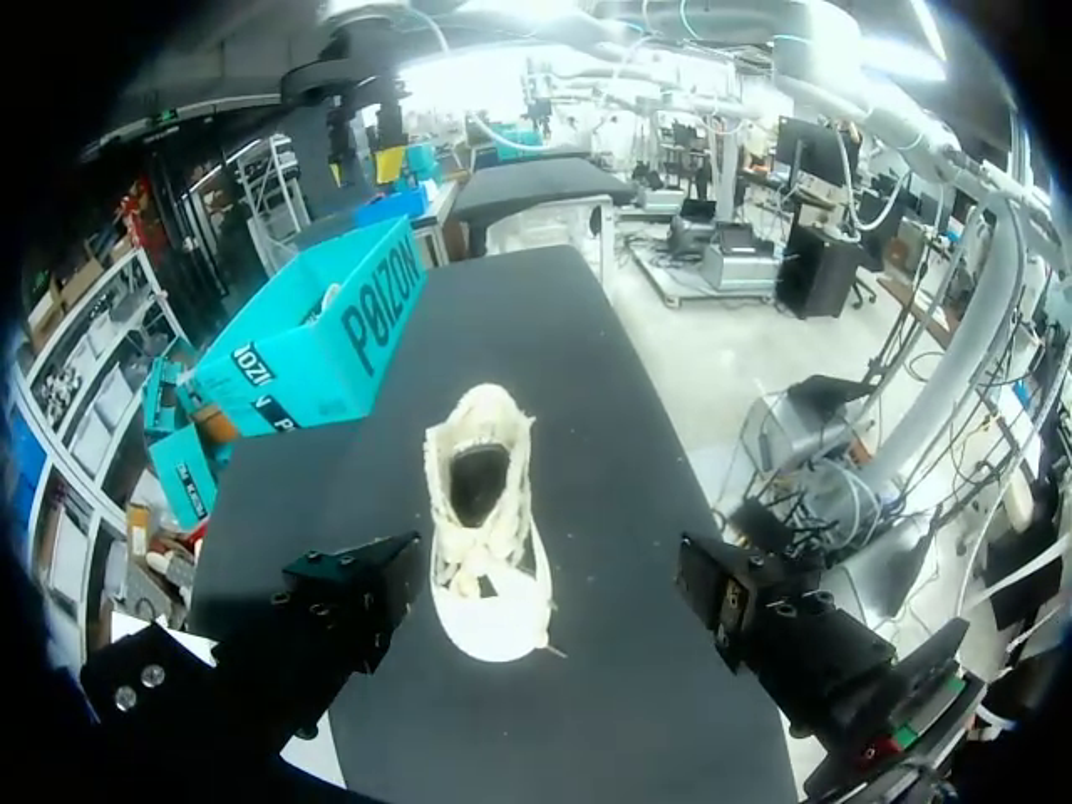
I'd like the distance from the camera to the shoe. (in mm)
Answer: 218 millimetres.
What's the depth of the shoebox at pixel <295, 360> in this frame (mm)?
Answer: 349 millimetres.
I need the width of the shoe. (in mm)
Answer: 68 millimetres.
